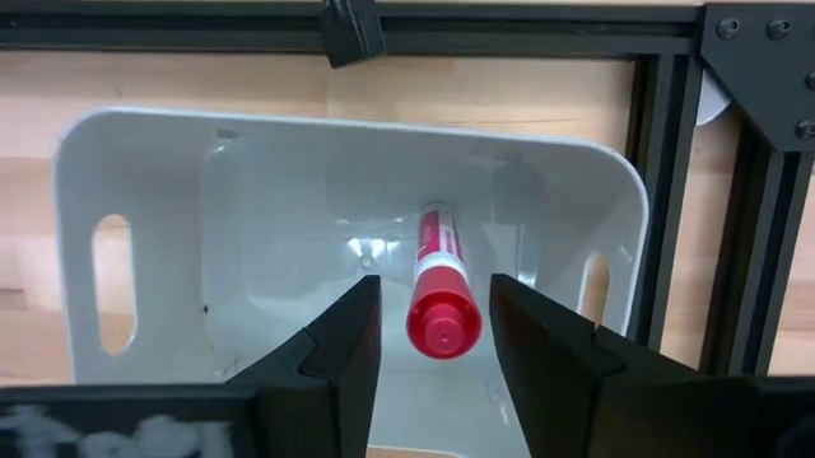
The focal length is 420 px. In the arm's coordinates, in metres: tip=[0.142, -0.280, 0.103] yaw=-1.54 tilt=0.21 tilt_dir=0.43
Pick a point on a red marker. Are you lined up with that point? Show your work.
Red marker: at (439, 272)
Where the gripper would land: (446, 297)
Gap right in the picture ≈ -0.002 m
Gap up in the picture ≈ 0.006 m
Picture right, in the arm's axes = (cos(yaw), sin(yaw)) = (cos(-1.54), sin(-1.54)) = (0.031, -1.000)
Picture up, in the arm's axes = (-sin(yaw), cos(yaw)) = (1.000, 0.031)
Move = gap right × picture right + gap up × picture up = -0.002 × (0.031, -1.000) + 0.006 × (1.000, 0.031) = (0.006, 0.002) m
New position = tip + move = (0.142, -0.280) + (0.006, 0.002) = (0.148, -0.278) m
Length of the move = √(0.006² + 0.002²) = 0.006 m
Lined up (within 0.02 m)? 0.006 < 0.02, so yes
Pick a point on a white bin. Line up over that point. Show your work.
White bin: at (154, 167)
Where the gripper would land: (446, 297)
Gap right in the picture ≈ -0.124 m
Gap up in the picture ≈ 0.032 m
Picture right, in the arm's axes = (cos(yaw), sin(yaw)) = (cos(-1.54), sin(-1.54)) = (0.031, -1.000)
Picture up, in the arm's axes = (-sin(yaw), cos(yaw)) = (1.000, 0.031)
Move = gap right × picture right + gap up × picture up = -0.124 × (0.031, -1.000) + 0.032 × (1.000, 0.031) = (0.028, 0.125) m
New position = tip + move = (0.142, -0.280) + (0.028, 0.125) = (0.170, -0.155) m
Length of the move = √(0.028² + 0.125²) = 0.128 m
Lined up already (within 0.02 m)? 0.128 ≥ 0.02, so no
